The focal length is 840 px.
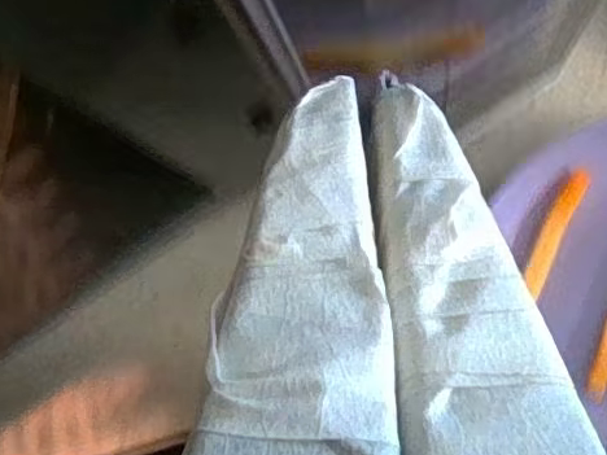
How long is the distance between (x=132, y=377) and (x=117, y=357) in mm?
11

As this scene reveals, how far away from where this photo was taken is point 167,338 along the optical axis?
0.367m

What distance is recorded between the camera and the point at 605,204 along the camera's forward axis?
34.9cm

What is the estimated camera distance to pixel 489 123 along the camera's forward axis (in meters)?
0.355

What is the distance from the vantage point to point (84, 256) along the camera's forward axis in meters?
0.332

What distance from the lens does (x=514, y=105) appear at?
35.2cm

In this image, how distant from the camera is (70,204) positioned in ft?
1.087

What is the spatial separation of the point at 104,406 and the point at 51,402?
0.080ft

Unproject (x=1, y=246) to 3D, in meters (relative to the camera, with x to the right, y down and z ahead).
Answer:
(-0.121, 0.007, 0.333)

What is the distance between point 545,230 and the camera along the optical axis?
1.135 feet

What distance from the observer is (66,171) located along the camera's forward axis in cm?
33.1

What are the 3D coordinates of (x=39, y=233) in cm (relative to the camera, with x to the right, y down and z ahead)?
(-10.5, 0.2, 33.2)

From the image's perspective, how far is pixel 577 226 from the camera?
0.352 meters

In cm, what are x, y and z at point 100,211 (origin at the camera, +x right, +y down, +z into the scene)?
(-8.1, -0.7, 33.1)
